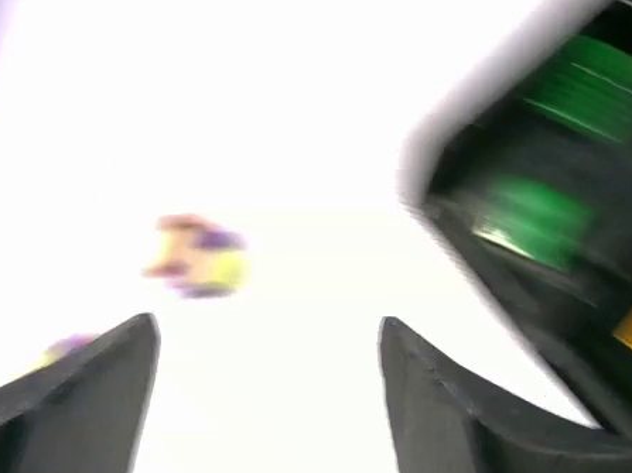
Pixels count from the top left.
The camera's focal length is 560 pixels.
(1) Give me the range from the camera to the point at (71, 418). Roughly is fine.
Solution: 9 centimetres
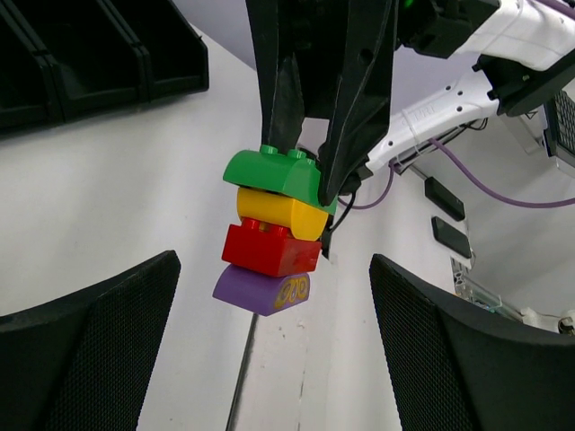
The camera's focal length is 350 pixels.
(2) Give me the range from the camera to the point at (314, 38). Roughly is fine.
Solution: 20 centimetres
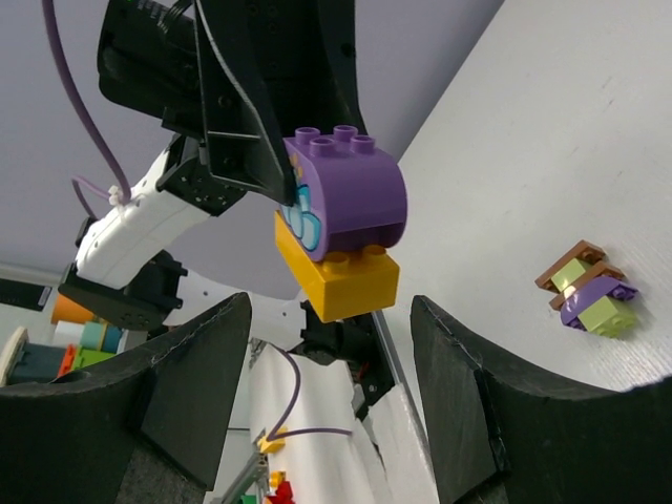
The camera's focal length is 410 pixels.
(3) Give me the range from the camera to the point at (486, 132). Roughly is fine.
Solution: 59 centimetres
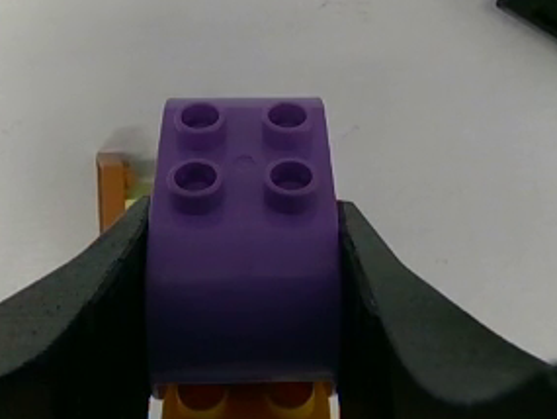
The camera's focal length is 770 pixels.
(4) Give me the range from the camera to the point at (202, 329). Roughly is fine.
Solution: 12 centimetres
